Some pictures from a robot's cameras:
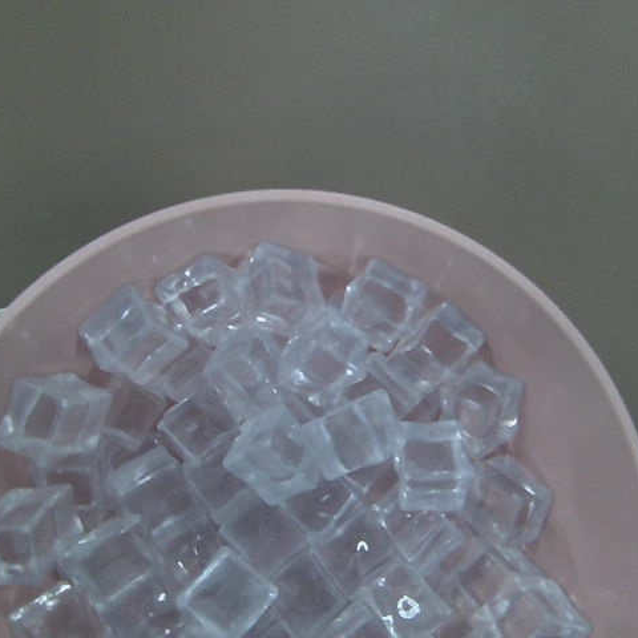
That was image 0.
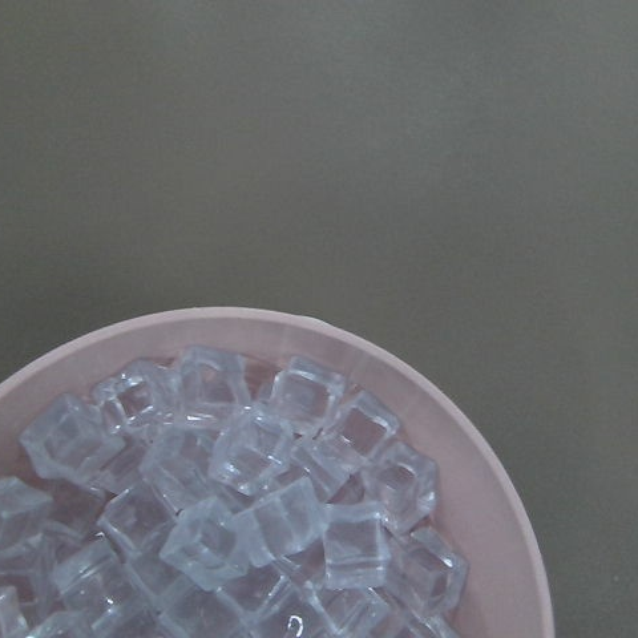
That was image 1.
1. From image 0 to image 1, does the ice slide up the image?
no
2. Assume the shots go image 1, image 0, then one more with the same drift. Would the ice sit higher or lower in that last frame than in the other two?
higher
